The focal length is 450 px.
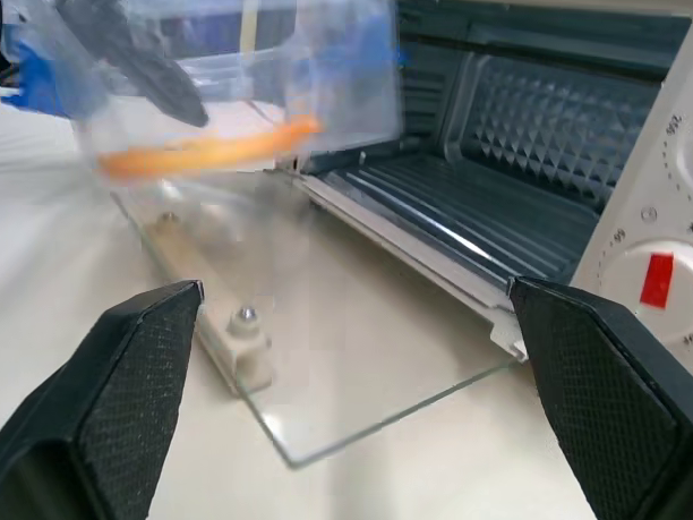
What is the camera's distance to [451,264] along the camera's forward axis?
0.284 metres

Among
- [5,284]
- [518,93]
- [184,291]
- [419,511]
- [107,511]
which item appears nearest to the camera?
[107,511]

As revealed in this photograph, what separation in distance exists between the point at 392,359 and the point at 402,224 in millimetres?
111

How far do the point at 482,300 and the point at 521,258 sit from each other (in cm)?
5.2

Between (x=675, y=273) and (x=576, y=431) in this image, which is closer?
(x=576, y=431)

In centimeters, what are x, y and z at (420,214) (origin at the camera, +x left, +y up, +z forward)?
(-5.6, 3.4, 33.7)

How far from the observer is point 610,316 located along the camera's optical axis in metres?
0.073

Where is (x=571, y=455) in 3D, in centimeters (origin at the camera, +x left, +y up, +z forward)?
(-3.9, -3.4, 7.7)

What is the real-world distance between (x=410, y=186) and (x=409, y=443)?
247mm

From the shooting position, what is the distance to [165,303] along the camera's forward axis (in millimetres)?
82

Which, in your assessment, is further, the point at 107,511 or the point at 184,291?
the point at 184,291

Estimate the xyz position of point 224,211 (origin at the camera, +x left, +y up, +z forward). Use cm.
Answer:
(10.6, 4.2, 38.8)

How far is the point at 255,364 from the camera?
0.726 ft

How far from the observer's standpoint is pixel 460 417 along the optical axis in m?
0.212

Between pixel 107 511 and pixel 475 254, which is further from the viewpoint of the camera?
pixel 475 254

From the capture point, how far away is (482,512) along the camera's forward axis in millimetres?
169

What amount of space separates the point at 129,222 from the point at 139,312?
318 mm

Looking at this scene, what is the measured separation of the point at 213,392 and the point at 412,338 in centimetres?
11.5

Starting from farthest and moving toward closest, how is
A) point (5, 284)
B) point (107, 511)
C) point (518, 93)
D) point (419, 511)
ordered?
point (518, 93) → point (5, 284) → point (419, 511) → point (107, 511)

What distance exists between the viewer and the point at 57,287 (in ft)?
0.886

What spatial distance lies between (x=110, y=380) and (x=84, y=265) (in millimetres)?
273

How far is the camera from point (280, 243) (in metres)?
0.352

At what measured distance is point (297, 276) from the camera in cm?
30.7
